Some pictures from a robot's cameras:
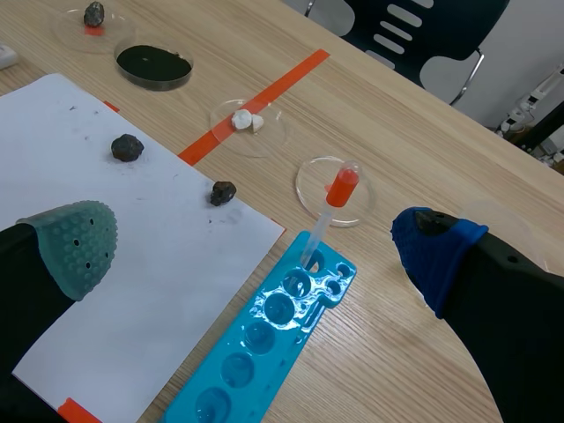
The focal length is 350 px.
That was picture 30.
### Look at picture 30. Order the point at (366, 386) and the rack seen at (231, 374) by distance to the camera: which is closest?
The rack seen at (231, 374)

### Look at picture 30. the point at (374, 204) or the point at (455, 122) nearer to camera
The point at (374, 204)

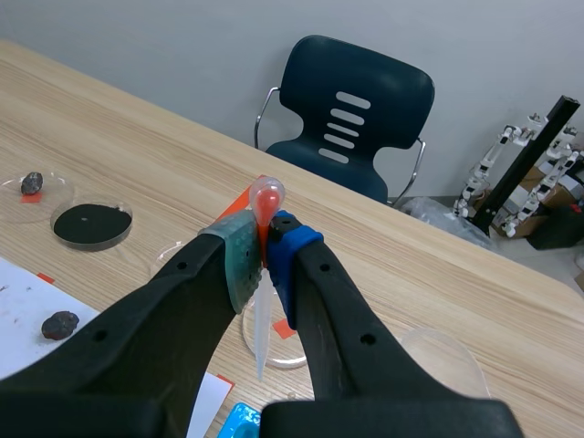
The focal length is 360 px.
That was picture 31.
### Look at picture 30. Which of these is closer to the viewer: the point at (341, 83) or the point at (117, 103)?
The point at (117, 103)

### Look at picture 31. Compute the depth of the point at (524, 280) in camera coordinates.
0.549 m

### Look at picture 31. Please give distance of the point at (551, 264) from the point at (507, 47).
1.194 m

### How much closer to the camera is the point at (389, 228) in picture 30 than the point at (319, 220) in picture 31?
0.164 m

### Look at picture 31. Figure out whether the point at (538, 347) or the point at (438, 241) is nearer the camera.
The point at (538, 347)

